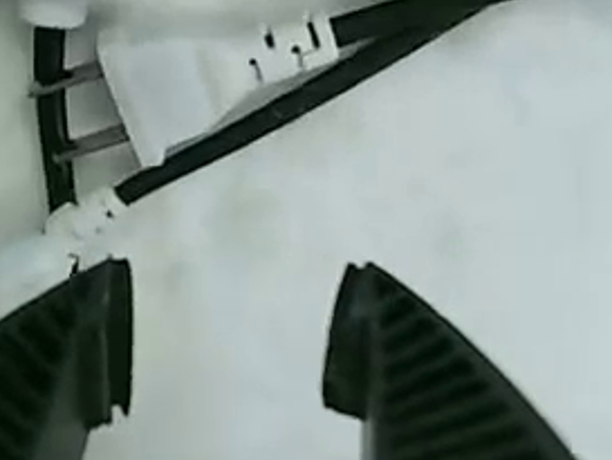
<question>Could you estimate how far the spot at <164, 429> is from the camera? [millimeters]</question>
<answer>Its depth is about 212 millimeters.</answer>
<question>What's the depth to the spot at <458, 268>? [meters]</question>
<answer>The camera is 0.197 meters from the spot at <458, 268>.</answer>
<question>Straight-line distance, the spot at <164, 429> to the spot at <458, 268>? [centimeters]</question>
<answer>Around 6.9 centimeters, point to point.</answer>
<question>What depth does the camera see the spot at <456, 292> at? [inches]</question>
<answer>Around 7.8 inches.</answer>
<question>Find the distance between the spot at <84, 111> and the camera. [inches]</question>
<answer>Maybe 7.3 inches.</answer>
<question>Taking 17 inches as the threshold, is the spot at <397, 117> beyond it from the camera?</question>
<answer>nope</answer>
